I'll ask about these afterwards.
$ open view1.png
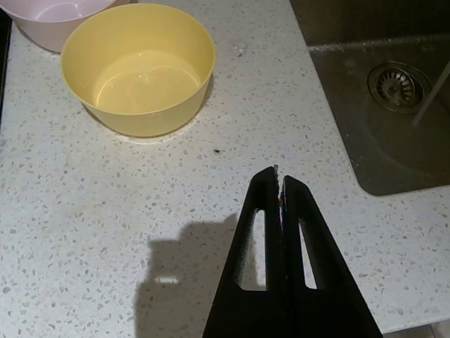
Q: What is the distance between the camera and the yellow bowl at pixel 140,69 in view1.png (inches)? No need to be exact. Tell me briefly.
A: 13 inches or so.
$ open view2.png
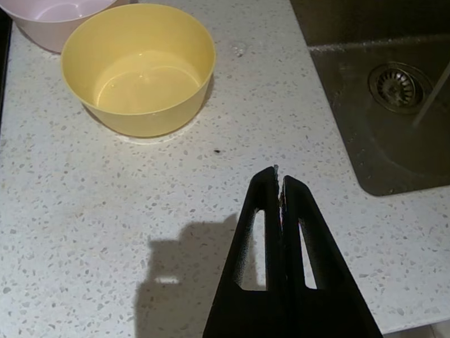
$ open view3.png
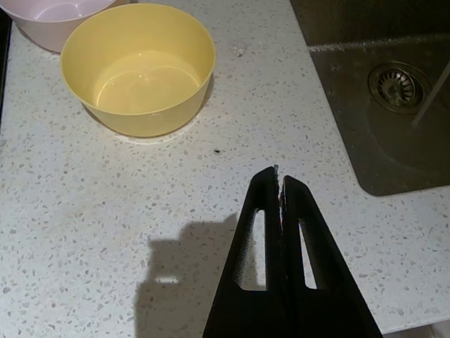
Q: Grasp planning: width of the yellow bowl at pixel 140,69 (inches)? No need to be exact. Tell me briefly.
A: Approximately 5 inches.
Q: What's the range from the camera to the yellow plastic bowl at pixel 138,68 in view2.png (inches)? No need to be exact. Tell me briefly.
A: Roughly 13 inches from the viewpoint.
